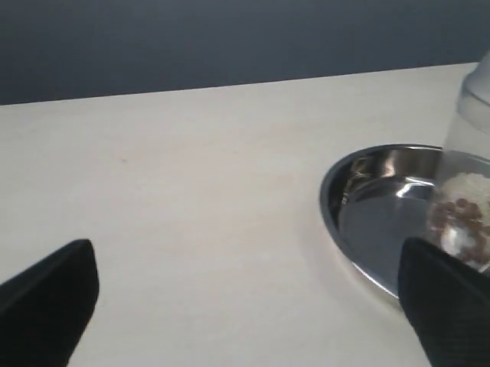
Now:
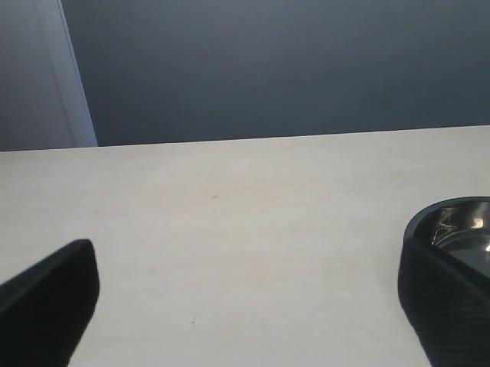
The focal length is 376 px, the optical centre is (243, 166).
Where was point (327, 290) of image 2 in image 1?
[245, 254]
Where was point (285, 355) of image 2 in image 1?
[200, 331]
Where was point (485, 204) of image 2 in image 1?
[395, 152]
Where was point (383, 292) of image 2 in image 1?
[302, 249]
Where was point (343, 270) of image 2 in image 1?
[261, 230]
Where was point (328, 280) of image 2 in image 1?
[246, 243]
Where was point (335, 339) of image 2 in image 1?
[254, 305]
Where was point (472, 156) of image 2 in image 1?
[384, 102]
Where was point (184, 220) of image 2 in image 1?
[84, 190]
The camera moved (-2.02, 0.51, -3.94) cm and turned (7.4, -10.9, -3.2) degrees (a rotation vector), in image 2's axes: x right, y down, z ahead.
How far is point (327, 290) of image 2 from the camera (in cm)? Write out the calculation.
In image 1: (245, 254)
Lens distortion: small
With the camera's turn undone = (245, 254) rotated by (-7.4, 10.9, 3.2) degrees = (312, 311)
Parallax in y = 311 - 290 = 21 px
Pixels from centre = 311 - 166 = 145 px
Depth = (focal length * move down - pixels from centre * move ahead) / parallax = (376 * 0.51 - 145 * (-3.94)) / 21 = (191.76 - (-571.3)) / 21 = 763.06 / 21 = 36.3 cm
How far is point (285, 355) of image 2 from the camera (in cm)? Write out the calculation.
In image 1: (200, 331)
Lens distortion: small
With the camera's turn undone = (200, 331) rotated by (-7.4, 10.9, 3.2) degrees = (260, 391)
Parallax in y = 391 - 355 = 36 px
Pixels from centre = 391 - 166 = 225 px
Depth = (focal length * move down - pixels from centre * move ahead) / parallax = (376 * 0.51 - 225 * (-3.94)) / 36 = (191.76 - (-886.5)) / 36 = 1078.26 / 36 = 30.0 cm
